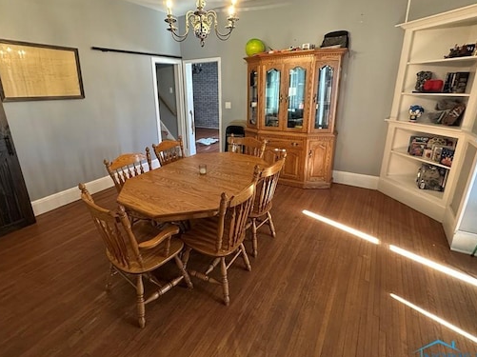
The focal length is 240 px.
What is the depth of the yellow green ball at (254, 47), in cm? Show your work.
Edge pixels: (245, 47), (265, 47)
Physical size ≈ 32.5 cm
Size in pixels = 265 - 245 = 20 px
Distance from the camera = focal length * physical size / size in pixels = 240 * 32.5 / 20 = 390.0 cm
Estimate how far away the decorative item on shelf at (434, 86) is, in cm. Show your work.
Edge pixels: (422, 86), (443, 86)
Physical size ≈ 24.3 cm
Size in pixels = 443 - 422 = 21 px
Distance from the camera = focal length * physical size / size in pixels = 240 * 24.3 / 21 = 277.7 cm
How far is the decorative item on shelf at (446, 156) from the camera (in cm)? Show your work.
Edge pixels: (449, 146), (444, 165)
Physical size ≈ 22.7 cm
Size in pixels = sqrt((449 - 444)^2 + (165 - 146)^2) = 20 px
Distance from the camera = focal length * physical size / size in pixels = 240 * 22.7 / 20 = 272.4 cm
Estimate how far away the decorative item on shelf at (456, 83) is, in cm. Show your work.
Edge pixels: (444, 82), (468, 82)
Physical size ≈ 25.9 cm
Size in pixels = 468 - 444 = 24 px
Distance from the camera = focal length * physical size / size in pixels = 240 * 25.9 / 24 = 259.0 cm
